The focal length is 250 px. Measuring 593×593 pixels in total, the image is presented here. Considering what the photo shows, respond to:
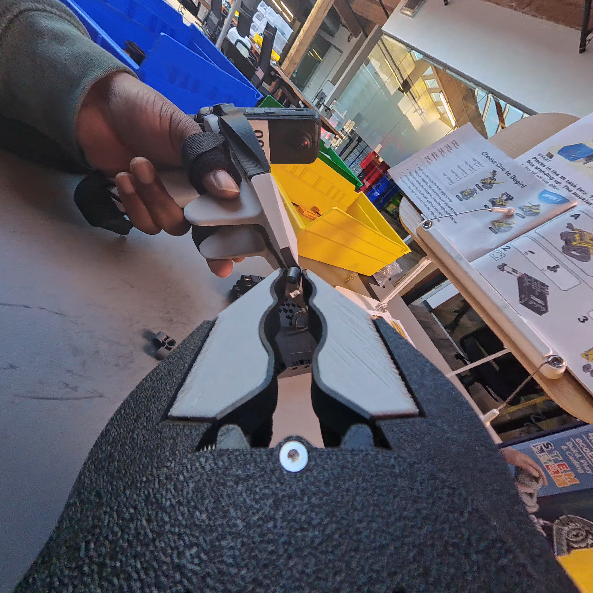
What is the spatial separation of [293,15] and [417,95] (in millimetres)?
2813

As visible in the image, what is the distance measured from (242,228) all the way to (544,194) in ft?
1.15

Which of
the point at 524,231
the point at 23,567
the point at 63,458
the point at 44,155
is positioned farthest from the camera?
the point at 524,231

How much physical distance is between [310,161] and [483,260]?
0.23 m

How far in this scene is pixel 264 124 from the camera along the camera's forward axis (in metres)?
0.22

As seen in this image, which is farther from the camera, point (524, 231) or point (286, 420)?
point (524, 231)

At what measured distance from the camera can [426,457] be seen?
0.06 metres

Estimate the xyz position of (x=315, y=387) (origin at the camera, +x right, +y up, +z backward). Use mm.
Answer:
(6, -27, -74)

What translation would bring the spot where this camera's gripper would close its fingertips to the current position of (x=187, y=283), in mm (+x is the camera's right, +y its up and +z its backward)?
(-101, -3, -76)

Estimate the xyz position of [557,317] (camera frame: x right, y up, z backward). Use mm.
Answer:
(259, -21, -247)

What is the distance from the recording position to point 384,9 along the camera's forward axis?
4648 millimetres

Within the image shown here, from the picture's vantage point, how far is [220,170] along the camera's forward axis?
0.15 m

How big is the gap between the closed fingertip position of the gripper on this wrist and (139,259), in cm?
14.8

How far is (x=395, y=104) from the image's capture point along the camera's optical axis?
4695 mm

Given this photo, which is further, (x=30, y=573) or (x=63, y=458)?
(x=63, y=458)

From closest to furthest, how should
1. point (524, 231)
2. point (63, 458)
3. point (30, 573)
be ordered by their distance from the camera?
point (30, 573) < point (63, 458) < point (524, 231)

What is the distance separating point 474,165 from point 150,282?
1.328 ft

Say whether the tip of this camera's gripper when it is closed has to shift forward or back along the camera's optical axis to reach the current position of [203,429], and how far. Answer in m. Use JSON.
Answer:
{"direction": "back", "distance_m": 0.092}

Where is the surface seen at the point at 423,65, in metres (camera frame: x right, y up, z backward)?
(2.264, 4.114, -4.421)

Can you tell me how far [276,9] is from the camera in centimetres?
462.8

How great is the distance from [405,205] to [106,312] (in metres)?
0.37

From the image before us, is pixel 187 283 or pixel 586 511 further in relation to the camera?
pixel 586 511

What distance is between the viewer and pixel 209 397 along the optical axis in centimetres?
6.8

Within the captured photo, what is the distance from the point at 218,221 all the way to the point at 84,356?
0.11 metres

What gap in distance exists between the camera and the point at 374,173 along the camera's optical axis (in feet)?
15.98

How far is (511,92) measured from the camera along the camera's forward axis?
325.9cm

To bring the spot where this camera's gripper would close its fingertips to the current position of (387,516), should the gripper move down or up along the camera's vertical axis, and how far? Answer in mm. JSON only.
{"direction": "down", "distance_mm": 53}
